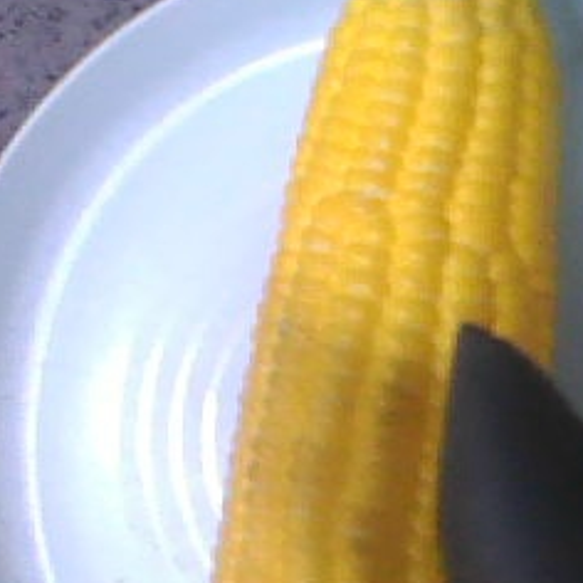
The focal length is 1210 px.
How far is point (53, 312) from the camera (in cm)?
24.9
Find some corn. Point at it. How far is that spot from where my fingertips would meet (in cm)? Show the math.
Where the fingertips would meet: pixel (166, 470), depth: about 11.7 cm
Corn: pixel (421, 191), depth: about 18.2 cm
Forward = object depth - fingertip depth = 18.2 - 11.7 = 6.5 cm
Right of the fingertips: about 4.0 cm
Down from the fingertips: about -2.4 cm
Distance = sqrt(forward^2 + right^2 + down^2) = sqrt(6.5^2 + 4.0^2 + (-2.4)^2) = 8.0 cm
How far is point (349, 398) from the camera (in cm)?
18.1
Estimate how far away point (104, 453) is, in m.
0.24
